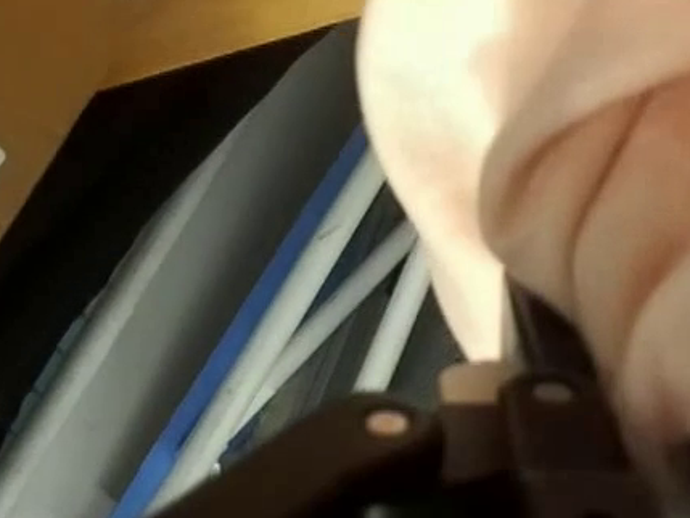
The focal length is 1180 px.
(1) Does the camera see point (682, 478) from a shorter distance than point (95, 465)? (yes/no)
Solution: Yes.
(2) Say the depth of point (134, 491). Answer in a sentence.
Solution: It's roughly 133.4 cm from the lens.
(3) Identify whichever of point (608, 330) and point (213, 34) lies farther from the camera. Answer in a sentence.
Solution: Point (213, 34) is the more distant one.
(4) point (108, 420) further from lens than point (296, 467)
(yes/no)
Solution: Yes.
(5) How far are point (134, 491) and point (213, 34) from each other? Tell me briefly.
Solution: 69.8 cm
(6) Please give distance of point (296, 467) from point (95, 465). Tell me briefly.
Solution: 130.1 cm or so.
